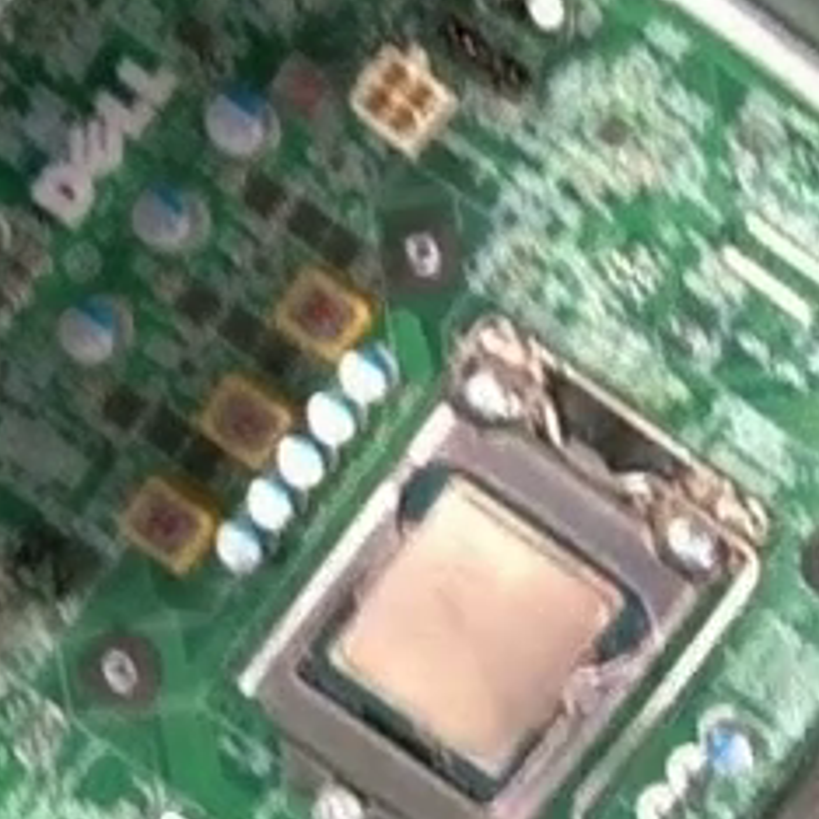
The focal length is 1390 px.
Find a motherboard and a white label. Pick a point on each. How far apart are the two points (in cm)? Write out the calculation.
Motherboard: pixel (369, 432), depth: about 19.9 cm
White label: pixel (89, 152), depth: about 19.9 cm
Gap across the image: about 5.7 cm
Depth gap = 19.9 - 19.9 = 0.0 cm
Total distance = sqrt(gap across the image^2 + depth gap^2) = sqrt(5.7^2 + 0.0^2) = 5.7 cm
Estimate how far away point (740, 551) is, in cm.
20.2
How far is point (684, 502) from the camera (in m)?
0.201
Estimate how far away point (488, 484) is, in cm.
19.7
